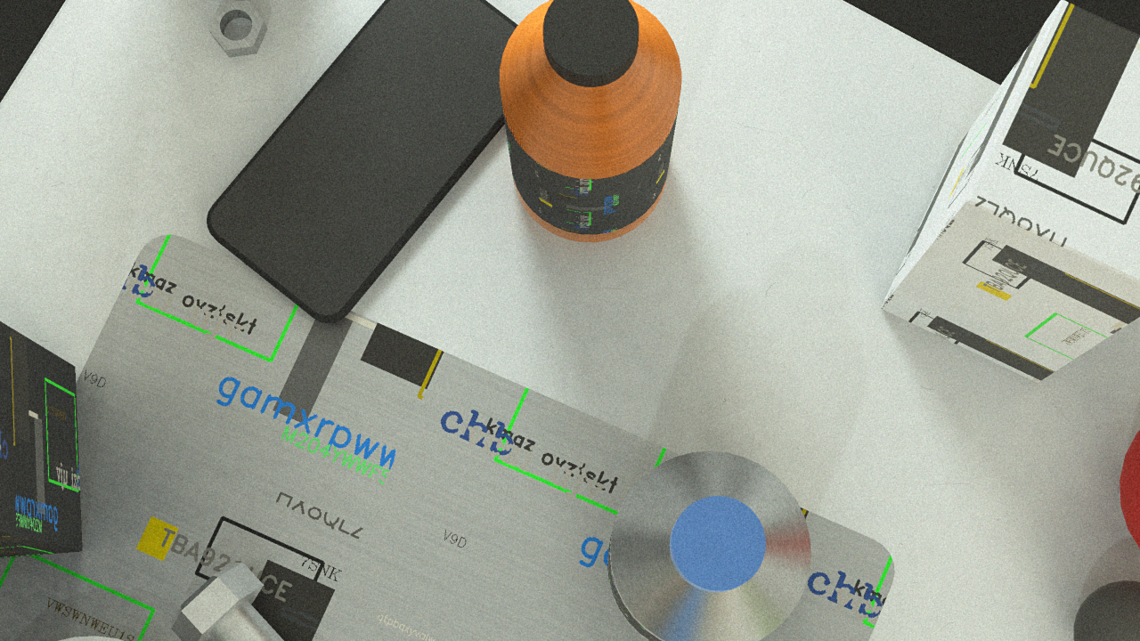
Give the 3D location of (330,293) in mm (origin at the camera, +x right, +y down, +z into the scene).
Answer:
(-93, -11, 800)

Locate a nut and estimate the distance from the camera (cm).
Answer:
(230,14), 82.1 cm

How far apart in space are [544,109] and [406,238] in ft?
0.476

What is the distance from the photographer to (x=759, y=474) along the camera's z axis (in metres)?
0.695

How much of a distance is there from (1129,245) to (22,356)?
0.377 meters

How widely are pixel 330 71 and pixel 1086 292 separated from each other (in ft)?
1.038

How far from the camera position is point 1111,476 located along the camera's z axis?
79.4cm

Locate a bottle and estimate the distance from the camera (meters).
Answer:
(708, 550), 0.654 meters

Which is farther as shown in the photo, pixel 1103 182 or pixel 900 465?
pixel 900 465

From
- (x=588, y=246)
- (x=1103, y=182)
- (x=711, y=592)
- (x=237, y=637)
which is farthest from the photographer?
(x=588, y=246)

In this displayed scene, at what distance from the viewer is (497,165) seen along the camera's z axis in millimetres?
816

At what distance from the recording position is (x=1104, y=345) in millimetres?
802

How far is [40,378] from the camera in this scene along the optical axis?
2.454ft

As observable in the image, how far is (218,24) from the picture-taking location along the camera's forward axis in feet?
2.679

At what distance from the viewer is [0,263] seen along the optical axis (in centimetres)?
81.1

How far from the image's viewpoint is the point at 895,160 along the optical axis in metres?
0.816

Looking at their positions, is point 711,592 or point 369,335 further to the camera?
point 369,335

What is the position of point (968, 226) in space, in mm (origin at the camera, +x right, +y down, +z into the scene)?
(125, -29, 647)

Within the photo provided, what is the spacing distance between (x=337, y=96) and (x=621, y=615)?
23.1cm
